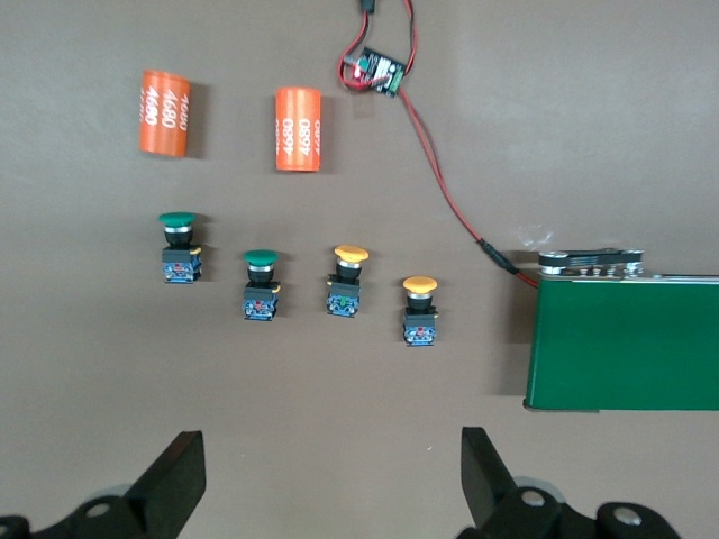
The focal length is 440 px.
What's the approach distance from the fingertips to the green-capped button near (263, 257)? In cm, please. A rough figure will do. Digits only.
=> 33
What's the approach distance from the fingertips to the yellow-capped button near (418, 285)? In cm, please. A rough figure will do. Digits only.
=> 33
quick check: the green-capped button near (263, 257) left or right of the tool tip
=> left
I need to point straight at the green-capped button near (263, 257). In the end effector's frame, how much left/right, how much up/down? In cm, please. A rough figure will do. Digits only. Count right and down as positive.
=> (-10, -5)
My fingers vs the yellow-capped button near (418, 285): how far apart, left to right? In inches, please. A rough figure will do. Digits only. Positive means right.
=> 3
